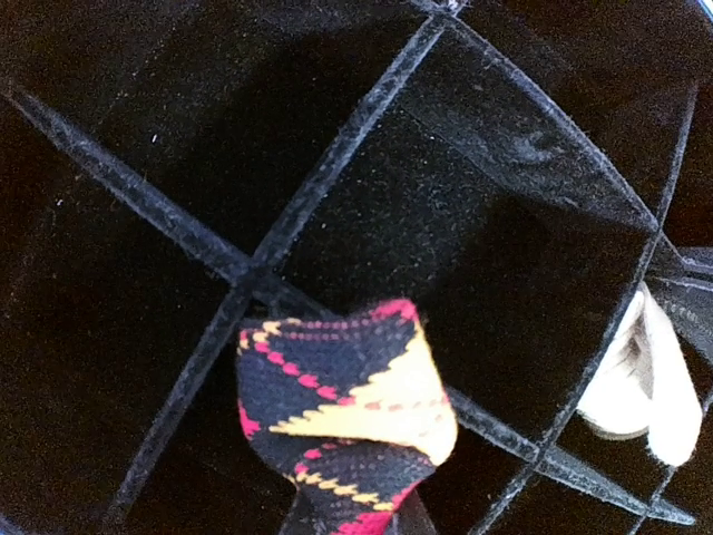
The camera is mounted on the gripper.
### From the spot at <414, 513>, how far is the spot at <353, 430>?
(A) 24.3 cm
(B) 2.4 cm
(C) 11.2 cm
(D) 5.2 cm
(B)

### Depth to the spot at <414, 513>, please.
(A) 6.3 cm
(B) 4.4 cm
(A)

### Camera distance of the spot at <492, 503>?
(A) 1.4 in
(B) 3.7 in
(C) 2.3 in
(B)

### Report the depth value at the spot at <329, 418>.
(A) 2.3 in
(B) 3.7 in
(A)

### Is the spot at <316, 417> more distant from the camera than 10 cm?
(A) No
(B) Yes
(A)

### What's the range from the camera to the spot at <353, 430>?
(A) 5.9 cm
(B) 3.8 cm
(A)

